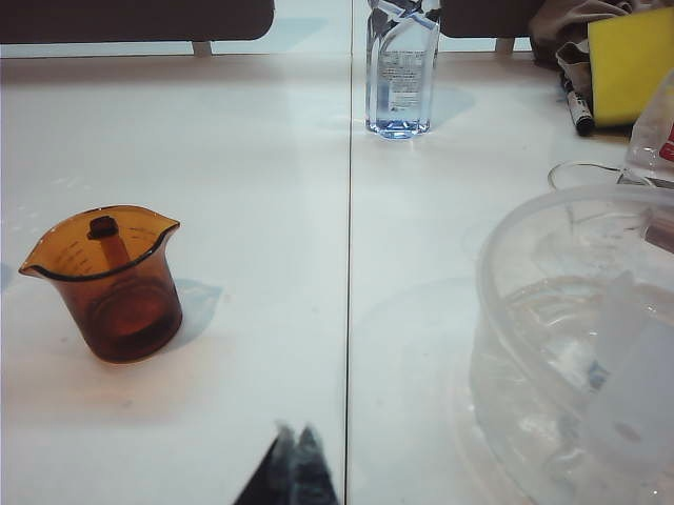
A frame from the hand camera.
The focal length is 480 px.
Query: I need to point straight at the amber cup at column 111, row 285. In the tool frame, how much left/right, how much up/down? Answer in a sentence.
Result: Shift 9.7 centimeters to the left and 4.4 centimeters down.
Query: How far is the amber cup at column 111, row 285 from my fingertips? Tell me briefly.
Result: About 15.3 centimeters.
